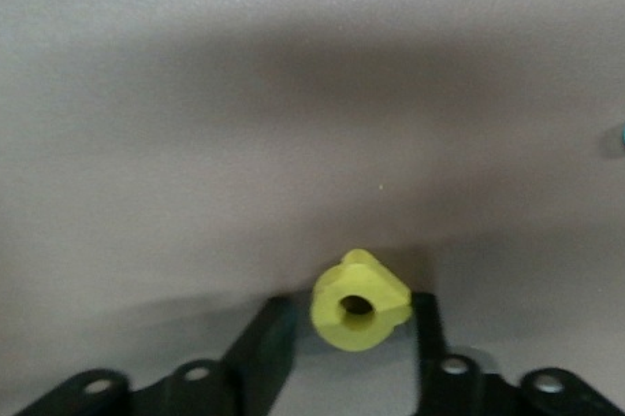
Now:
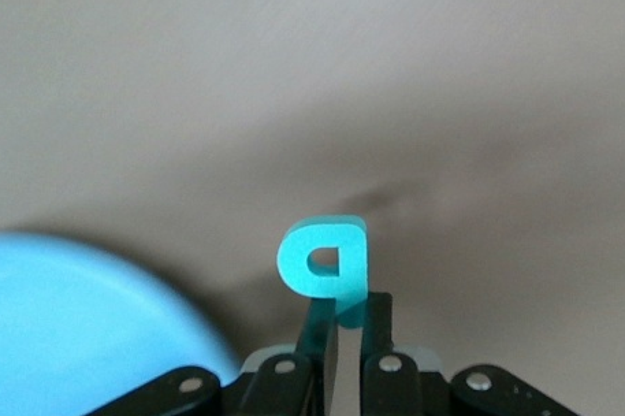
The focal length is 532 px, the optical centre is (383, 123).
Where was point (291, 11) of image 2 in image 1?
out of view
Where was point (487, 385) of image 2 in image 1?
on the gripper
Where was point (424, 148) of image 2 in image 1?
[235, 11]
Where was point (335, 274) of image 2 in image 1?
moved
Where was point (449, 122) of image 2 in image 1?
out of view
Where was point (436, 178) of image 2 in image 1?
[252, 66]
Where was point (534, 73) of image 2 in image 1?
out of view
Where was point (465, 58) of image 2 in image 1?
out of view
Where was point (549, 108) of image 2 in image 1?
out of view
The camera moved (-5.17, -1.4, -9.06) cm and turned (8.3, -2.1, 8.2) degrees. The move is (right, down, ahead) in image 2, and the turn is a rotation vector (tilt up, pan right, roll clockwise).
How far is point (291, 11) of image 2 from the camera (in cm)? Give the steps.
Same point in image 1: out of view, so can't triangulate
Estimated depth: about 21.8 cm
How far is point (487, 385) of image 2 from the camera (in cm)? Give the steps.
Same point in image 1: it moves with the camera, so can't triangulate
Estimated depth: about 10.7 cm
